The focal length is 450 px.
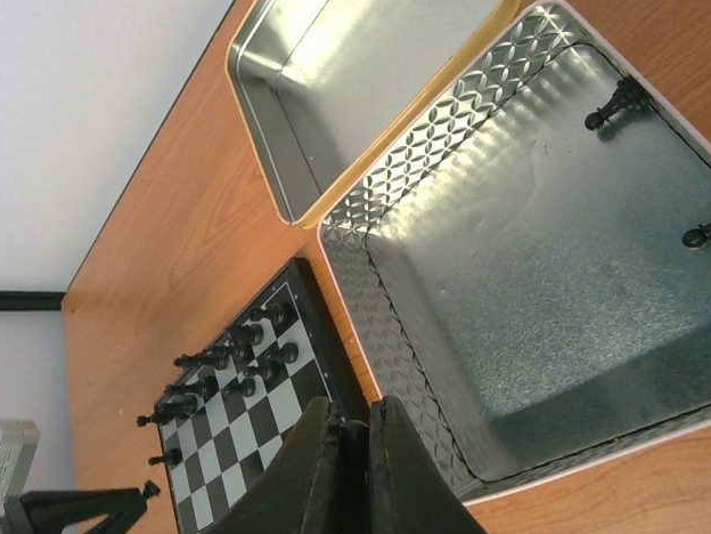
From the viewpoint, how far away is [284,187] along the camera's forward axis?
30.4 centimetres

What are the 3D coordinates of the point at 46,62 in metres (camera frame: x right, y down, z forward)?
(-0.340, -0.225, 0.480)

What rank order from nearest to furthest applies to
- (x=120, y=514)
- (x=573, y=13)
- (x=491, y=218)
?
(x=573, y=13) → (x=491, y=218) → (x=120, y=514)

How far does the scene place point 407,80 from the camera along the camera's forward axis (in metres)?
0.30

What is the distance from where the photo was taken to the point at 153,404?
1.590 ft

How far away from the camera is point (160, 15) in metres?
0.48

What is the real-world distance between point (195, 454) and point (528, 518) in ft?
1.02

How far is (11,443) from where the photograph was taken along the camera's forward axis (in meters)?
0.28

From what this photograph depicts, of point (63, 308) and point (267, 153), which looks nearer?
point (267, 153)

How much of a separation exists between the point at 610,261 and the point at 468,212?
3.09 inches

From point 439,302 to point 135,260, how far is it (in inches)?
18.89

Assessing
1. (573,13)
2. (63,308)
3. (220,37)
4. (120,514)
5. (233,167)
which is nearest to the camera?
(573,13)

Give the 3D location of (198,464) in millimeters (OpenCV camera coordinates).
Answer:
(-146, 184, 412)

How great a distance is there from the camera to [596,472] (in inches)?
8.09

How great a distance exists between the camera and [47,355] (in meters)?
0.82

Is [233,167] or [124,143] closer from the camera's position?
[233,167]

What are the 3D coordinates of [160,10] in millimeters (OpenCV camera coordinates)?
(-214, -280, 478)

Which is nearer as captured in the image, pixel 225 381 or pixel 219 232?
pixel 225 381

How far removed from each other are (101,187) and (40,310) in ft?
1.17

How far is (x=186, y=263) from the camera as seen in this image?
1.614 feet

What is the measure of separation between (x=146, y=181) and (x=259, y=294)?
1.071ft

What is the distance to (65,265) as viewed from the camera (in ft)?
2.61

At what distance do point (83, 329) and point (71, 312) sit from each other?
0.08m
